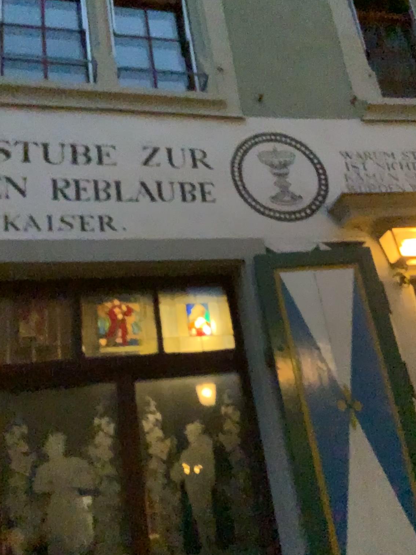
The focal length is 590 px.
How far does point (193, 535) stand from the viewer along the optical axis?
3.21 m

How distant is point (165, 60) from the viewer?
14.3 ft

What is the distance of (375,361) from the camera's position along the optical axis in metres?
3.49

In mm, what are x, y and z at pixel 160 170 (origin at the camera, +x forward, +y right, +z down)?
(3763, -306, -681)

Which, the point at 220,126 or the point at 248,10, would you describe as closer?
the point at 220,126

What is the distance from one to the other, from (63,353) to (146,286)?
647mm

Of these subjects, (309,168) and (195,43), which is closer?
(309,168)

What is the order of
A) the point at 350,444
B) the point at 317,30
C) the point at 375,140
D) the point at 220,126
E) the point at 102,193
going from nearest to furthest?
the point at 350,444 → the point at 102,193 → the point at 220,126 → the point at 375,140 → the point at 317,30

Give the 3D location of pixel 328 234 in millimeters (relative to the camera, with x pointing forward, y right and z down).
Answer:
(3890, 785, -281)

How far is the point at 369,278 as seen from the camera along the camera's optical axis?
12.2 feet

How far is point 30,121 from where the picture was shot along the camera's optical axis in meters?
3.63

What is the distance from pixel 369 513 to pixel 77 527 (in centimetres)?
152

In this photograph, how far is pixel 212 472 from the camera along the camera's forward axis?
3.37m

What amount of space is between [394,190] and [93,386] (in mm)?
2436

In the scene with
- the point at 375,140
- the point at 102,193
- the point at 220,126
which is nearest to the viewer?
the point at 102,193

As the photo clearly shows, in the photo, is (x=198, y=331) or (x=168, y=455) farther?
(x=198, y=331)

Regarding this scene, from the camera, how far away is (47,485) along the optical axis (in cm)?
311

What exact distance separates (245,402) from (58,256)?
1.40 meters

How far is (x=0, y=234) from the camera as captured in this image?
3301 millimetres

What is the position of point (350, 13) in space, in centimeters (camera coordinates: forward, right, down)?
(479, 115, -213)

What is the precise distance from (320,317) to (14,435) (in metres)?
1.84

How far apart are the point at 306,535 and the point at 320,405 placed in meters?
0.67

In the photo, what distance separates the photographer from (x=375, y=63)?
15.4 ft
